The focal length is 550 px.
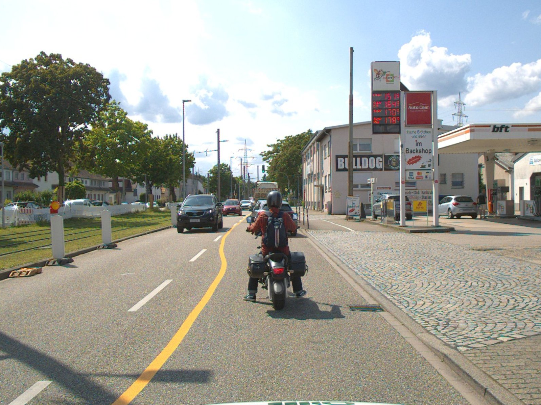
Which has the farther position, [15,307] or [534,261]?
[534,261]

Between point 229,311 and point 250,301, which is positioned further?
point 250,301

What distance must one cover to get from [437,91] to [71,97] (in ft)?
84.0

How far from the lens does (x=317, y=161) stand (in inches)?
2489

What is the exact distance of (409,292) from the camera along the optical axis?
8.88 meters

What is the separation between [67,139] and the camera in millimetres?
44379

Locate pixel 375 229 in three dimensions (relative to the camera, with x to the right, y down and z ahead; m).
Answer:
(4.71, 1.16, 24.30)

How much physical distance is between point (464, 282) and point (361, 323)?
128 inches

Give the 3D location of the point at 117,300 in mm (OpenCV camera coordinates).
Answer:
(-2367, 1459, 8537)

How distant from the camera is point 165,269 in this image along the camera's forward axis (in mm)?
12132

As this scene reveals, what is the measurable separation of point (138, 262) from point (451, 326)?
903 cm

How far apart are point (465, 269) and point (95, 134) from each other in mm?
49075

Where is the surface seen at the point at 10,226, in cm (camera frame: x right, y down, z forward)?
(-1510, 134, 3206)

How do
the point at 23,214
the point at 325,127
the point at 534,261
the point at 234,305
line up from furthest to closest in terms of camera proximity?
the point at 325,127
the point at 23,214
the point at 534,261
the point at 234,305

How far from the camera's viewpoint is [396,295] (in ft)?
28.2

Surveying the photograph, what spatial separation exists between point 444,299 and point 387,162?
42.1m

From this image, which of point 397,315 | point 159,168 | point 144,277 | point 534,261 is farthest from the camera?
point 159,168

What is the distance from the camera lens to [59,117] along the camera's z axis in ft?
124

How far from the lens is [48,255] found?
48.8 feet

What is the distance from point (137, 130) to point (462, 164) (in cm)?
3570

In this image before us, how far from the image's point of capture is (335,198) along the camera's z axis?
49234 mm

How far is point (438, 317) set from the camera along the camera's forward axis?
6.99m

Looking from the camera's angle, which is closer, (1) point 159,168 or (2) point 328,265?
(2) point 328,265
